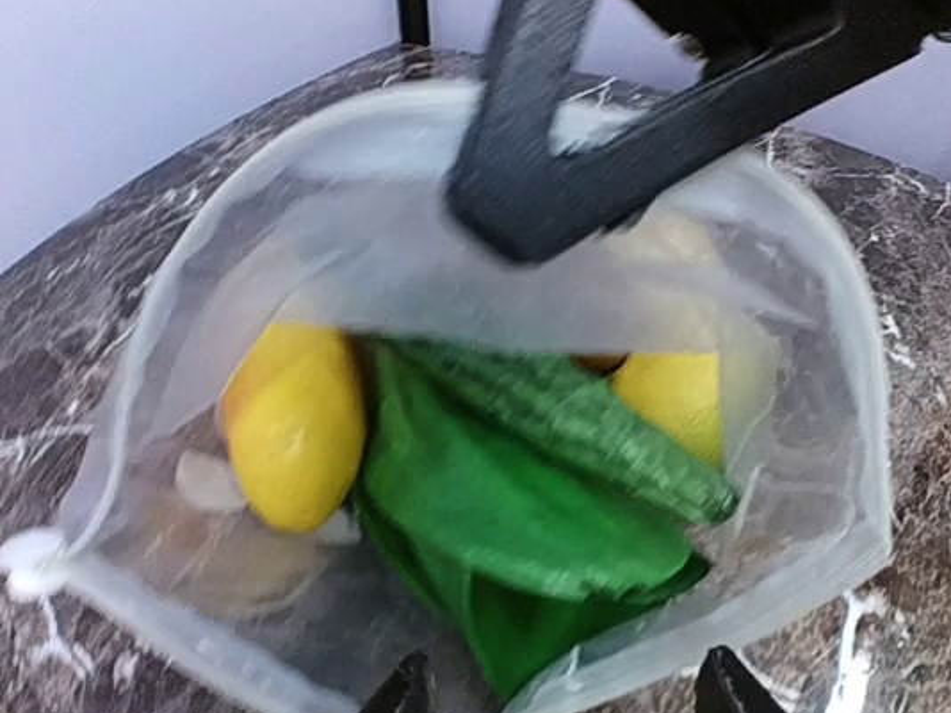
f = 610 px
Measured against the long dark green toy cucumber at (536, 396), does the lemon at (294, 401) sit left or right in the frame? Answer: left
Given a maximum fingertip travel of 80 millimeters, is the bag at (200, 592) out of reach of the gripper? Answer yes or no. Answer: Yes
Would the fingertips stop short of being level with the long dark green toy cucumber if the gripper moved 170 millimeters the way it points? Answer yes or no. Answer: No
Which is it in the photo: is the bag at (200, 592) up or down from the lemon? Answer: down
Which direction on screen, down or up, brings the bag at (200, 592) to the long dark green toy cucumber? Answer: up
